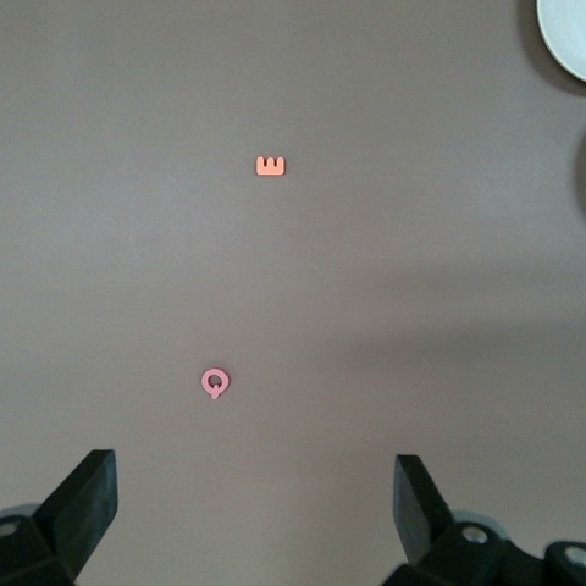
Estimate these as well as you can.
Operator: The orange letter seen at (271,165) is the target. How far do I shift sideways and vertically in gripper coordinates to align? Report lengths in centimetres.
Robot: 0.7 cm to the left, then 18.3 cm up.
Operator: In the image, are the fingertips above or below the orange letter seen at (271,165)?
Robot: Below.
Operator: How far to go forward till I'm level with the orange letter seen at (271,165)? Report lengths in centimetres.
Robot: 40.7 cm.
